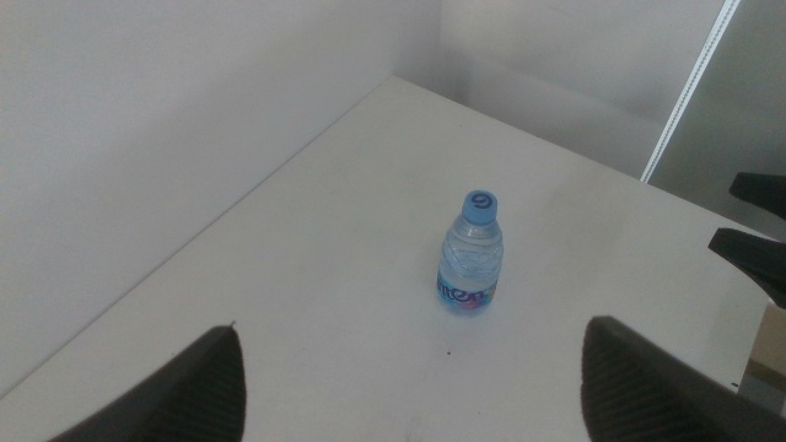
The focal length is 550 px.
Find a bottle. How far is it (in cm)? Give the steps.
Position in the image: (470, 255)
Endpoints: (442, 245), (503, 255)
Span in the image = √((503 - 442)² + (255 - 245)²) = 62 px
Physical span ≈ 6.1 cm
Distance = focal length · physical span / span in the image = 550 · 6.1 / 62 = 54.1 cm
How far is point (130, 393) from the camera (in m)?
0.088
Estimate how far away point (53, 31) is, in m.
0.440
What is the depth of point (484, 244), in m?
0.530
